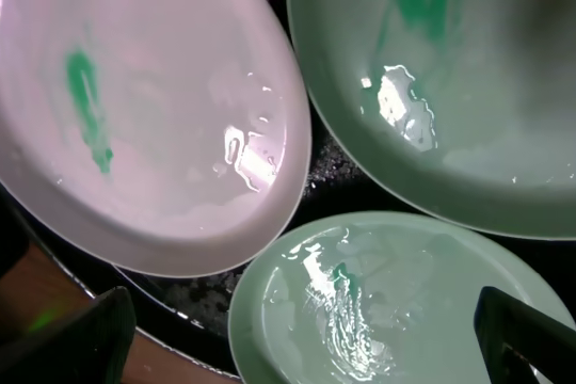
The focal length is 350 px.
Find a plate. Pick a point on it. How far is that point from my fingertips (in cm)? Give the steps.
Where the fingertips would meet: pixel (298, 317), depth ~ 9.5 cm
Plate: pixel (355, 300), depth ~ 20.3 cm
Forward = object depth - fingertip depth = 20.3 - 9.5 = 10.8 cm
Right of the fingertips ~ 3.4 cm
Down from the fingertips ~ 2.9 cm
Total distance = sqrt(forward**2 + right**2 + down**2) = sqrt(10.8**2 + 3.4**2 + 2.9**2) = 11.7 cm
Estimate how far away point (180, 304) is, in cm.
24.9
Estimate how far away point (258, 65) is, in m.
0.15
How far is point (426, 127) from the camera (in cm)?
15.0
